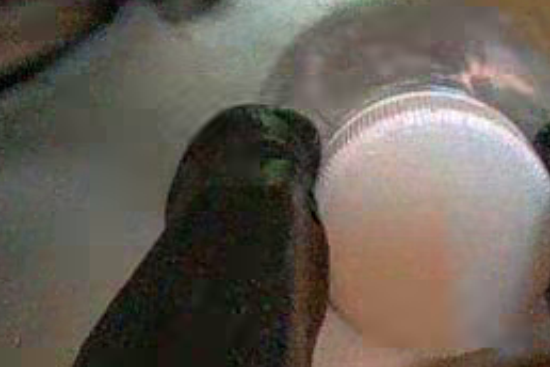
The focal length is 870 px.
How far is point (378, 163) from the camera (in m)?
0.087
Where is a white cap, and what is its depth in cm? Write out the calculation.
Location: (435, 195)
Endpoints: (435, 90), (435, 348)
Size in the image = 348 − 90 = 258 px
Actual size ≈ 2.8 cm
Distance = focal length × actual size / size in the image = 870 × 2.8 / 258 = 9.4 cm
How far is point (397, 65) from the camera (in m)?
0.109
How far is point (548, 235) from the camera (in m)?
0.089
